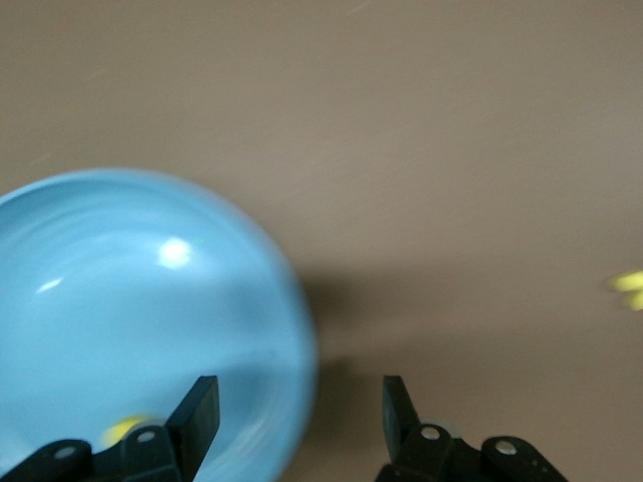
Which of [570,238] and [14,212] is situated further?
[570,238]

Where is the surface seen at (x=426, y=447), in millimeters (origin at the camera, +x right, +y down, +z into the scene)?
(28, 55, 105)

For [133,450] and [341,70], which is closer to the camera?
[133,450]

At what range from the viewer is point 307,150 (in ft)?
0.73

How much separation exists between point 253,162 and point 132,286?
9.5 cm

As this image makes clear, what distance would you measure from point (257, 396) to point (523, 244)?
0.18 m

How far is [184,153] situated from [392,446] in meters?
0.18

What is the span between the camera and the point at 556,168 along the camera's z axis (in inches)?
9.08

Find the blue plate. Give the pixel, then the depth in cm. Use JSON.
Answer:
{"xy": [121, 300], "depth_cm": 21.0}

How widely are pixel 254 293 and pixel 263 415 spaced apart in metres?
0.07

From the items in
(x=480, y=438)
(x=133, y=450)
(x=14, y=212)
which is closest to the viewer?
(x=133, y=450)

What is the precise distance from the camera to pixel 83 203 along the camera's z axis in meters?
0.20

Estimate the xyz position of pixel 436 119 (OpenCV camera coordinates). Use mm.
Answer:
(65, -73, 226)

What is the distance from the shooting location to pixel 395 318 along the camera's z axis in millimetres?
227

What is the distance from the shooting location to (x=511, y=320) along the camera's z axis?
23.1 centimetres

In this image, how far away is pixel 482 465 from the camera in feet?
0.34

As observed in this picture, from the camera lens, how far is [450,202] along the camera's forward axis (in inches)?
8.95

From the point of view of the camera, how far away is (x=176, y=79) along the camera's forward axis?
0.22 meters
